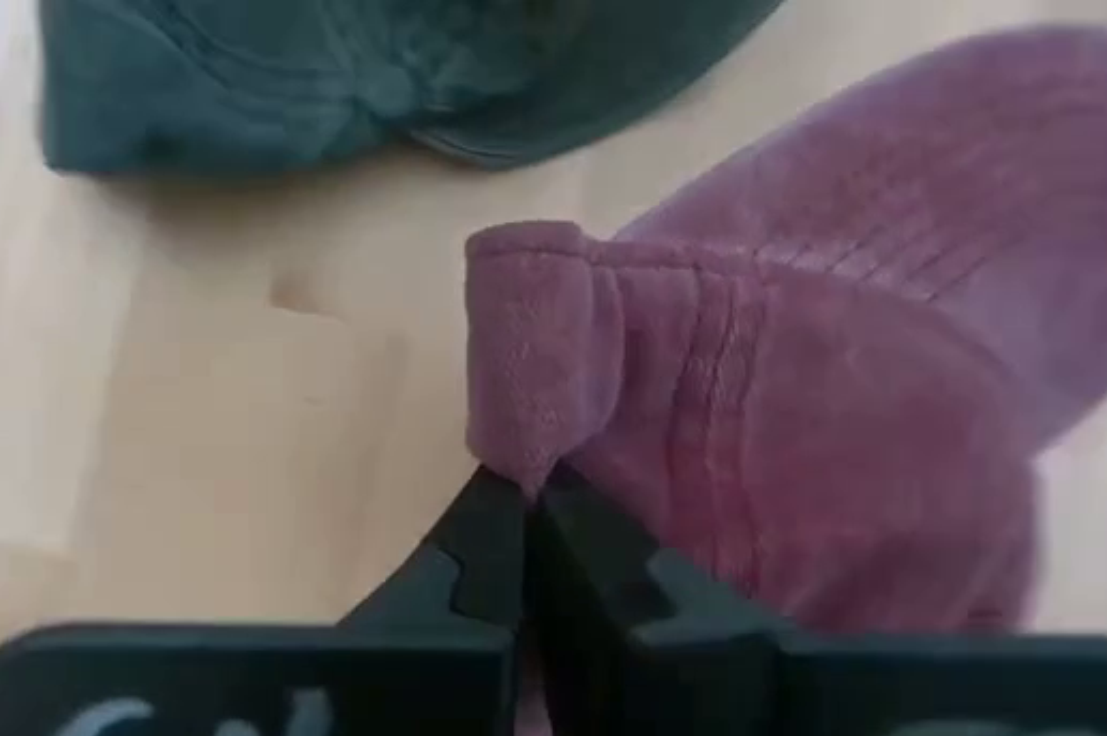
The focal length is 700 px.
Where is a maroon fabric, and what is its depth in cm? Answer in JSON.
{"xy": [780, 435], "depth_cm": 14.6}
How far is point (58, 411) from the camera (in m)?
0.23
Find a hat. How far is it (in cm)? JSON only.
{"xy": [200, 86], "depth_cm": 18.8}
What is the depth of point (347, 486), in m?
0.23
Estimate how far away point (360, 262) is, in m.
0.23
